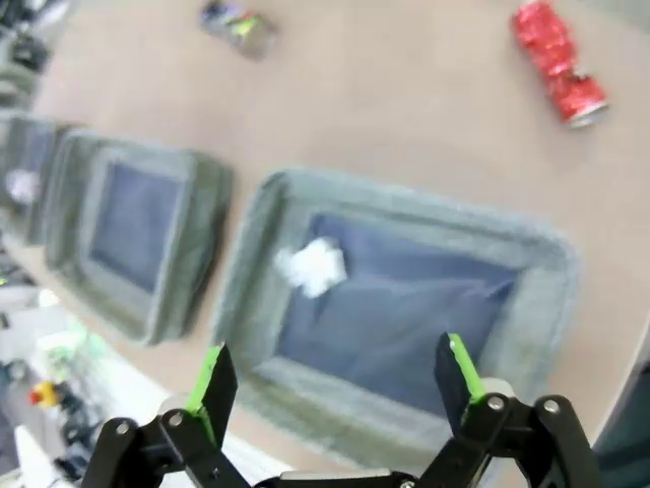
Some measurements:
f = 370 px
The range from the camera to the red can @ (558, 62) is 25.3 centimetres.
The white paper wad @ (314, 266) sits 34.3 centimetres from the camera.
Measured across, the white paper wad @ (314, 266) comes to 5.2 centimetres.
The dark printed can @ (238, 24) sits 36.9 centimetres from the camera.
